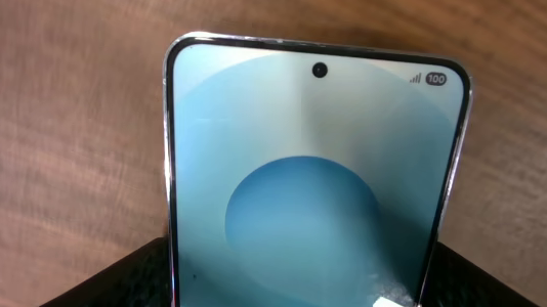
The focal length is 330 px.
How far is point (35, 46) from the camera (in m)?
0.080
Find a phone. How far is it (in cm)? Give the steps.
Location: (316, 127)
Edge pixels: (166, 177), (453, 177)
Size in pixels = 453 - 166 = 287 px
Real size ≈ 6.8 cm
Distance from the camera = focal length × real size / size in pixels = 330 × 6.8 / 287 = 7.8 cm
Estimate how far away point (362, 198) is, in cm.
7.9
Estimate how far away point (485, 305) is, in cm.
6.7
